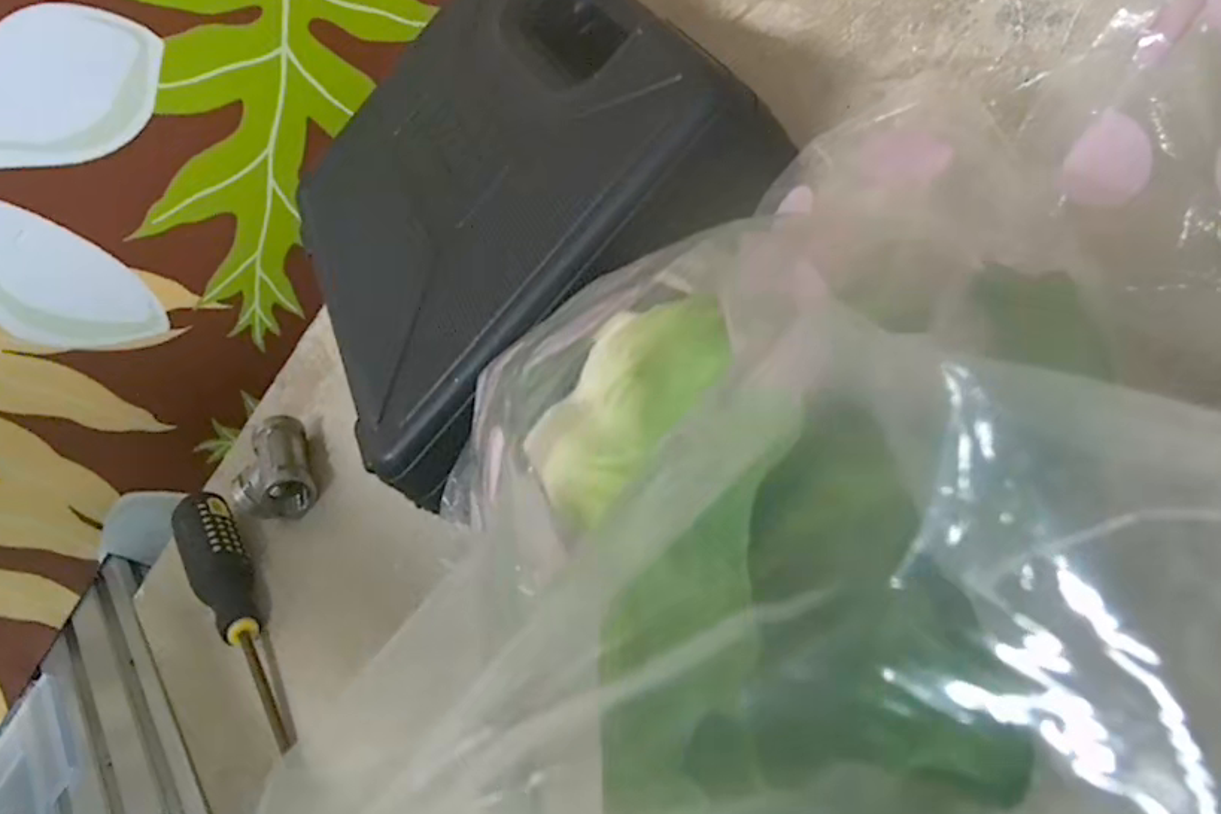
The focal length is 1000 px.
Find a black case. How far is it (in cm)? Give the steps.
Position in the image: (559, 136)
Endpoints: (337, 343), (675, 30)
Apparent size = √((675 - 337)² + (343 - 30)²) = 461 px
Physical size ≈ 18.1 cm
Depth = focal length · physical size / apparent size = 1000 · 18.1 / 461 = 39.3 cm
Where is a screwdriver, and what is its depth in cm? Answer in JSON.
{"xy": [210, 546], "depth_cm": 48.7}
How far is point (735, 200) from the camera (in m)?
0.357
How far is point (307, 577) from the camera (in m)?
0.467
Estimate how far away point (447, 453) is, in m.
0.364
